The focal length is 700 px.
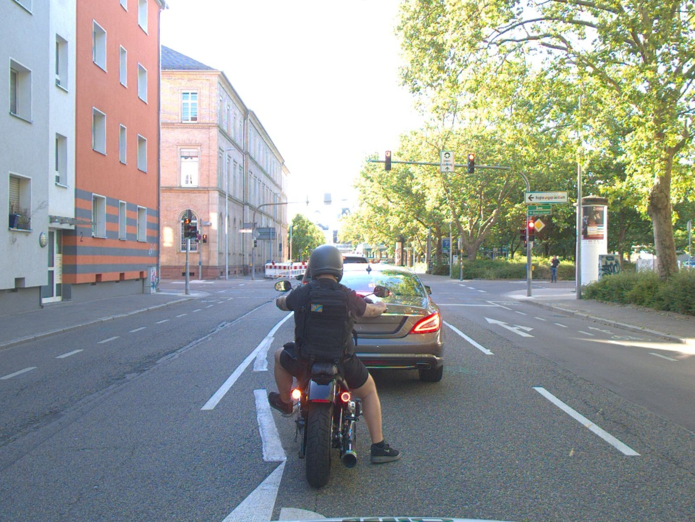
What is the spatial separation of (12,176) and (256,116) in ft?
149

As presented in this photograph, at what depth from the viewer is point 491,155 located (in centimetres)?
5058

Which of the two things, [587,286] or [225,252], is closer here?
[587,286]

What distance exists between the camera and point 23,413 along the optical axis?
7251 mm

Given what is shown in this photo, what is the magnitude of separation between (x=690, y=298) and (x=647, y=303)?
102 inches

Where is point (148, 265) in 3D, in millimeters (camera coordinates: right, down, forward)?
(-8409, 172, 29878)

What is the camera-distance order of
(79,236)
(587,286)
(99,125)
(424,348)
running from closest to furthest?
(424,348) < (79,236) < (99,125) < (587,286)

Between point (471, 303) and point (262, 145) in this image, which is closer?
point (471, 303)

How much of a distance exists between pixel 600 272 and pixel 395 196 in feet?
146

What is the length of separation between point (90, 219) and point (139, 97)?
7.23 meters

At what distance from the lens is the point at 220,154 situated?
5016cm

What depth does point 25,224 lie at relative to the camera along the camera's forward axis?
18.5 meters

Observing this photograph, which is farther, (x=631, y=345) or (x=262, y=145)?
(x=262, y=145)

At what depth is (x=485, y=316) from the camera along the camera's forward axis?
19139 millimetres

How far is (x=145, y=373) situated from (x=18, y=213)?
10.6 m

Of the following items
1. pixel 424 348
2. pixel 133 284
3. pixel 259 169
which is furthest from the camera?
pixel 259 169

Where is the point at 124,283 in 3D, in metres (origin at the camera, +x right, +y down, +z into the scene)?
(-8.58, 0.81, 27.13)

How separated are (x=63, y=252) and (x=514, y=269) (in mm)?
37008

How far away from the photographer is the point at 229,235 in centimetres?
5390

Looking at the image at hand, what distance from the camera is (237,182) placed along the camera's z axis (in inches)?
2253

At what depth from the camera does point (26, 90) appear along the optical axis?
18807 mm

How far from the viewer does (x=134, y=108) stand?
27.7 meters

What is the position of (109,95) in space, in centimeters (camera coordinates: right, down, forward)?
(-839, -555, 2488)
